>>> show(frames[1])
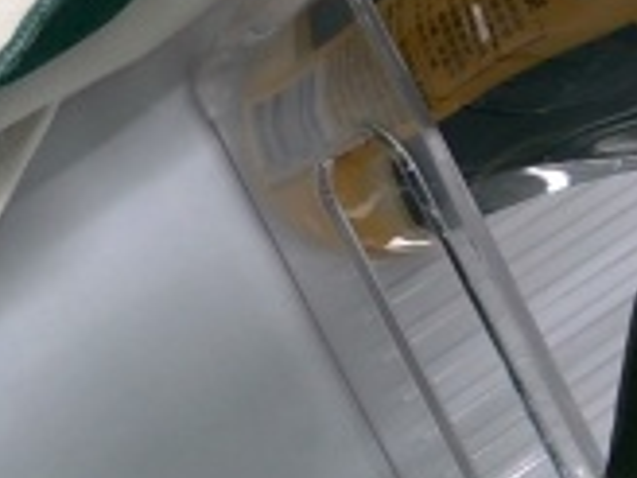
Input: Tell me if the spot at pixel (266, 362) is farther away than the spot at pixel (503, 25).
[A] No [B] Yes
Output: [B] Yes
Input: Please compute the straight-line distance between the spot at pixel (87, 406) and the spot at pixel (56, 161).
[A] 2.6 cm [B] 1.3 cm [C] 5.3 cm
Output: [C] 5.3 cm
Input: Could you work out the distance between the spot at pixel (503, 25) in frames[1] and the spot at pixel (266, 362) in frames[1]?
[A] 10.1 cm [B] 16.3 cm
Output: [A] 10.1 cm
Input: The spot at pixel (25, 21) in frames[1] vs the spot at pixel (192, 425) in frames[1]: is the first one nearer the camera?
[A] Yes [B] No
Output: [A] Yes
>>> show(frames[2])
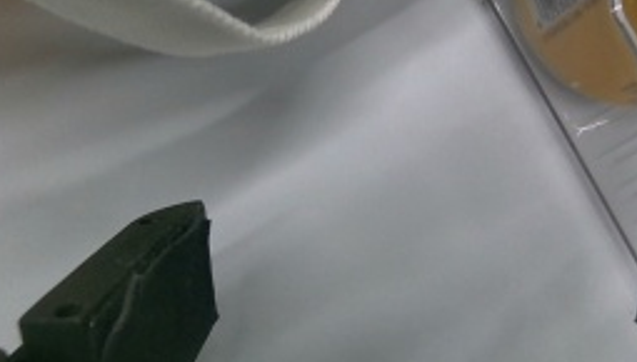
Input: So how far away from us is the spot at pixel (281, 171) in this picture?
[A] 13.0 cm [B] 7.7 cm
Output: [A] 13.0 cm
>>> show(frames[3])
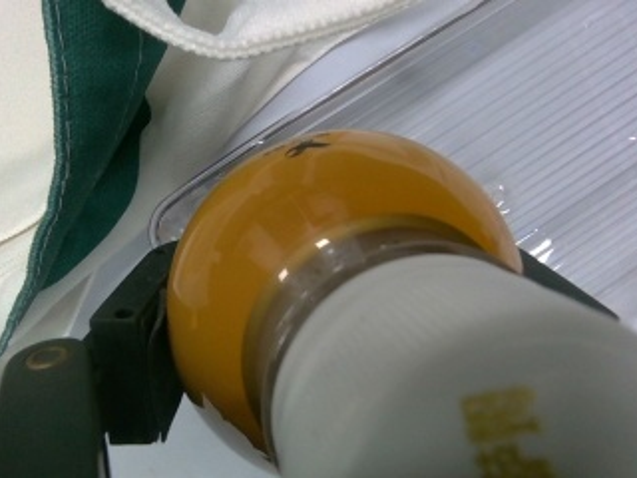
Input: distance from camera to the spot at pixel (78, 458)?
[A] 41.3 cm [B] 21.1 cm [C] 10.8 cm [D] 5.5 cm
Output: [D] 5.5 cm
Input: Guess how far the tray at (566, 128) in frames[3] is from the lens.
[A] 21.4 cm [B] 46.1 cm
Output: [A] 21.4 cm
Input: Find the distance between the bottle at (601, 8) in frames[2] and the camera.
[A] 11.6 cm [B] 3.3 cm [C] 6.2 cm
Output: [A] 11.6 cm
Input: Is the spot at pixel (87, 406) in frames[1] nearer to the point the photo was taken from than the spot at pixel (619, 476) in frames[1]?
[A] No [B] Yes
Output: [A] No
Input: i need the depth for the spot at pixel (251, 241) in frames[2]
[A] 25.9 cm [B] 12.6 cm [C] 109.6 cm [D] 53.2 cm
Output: [B] 12.6 cm
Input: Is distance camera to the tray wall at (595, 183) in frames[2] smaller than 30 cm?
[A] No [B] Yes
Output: [B] Yes
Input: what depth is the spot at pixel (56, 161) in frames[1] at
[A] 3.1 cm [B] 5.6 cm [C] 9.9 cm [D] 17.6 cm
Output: [D] 17.6 cm
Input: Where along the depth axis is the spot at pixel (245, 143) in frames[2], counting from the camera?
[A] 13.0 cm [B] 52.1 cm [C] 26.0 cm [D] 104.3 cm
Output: [A] 13.0 cm
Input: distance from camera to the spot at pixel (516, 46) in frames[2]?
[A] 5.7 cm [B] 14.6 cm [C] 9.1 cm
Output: [B] 14.6 cm
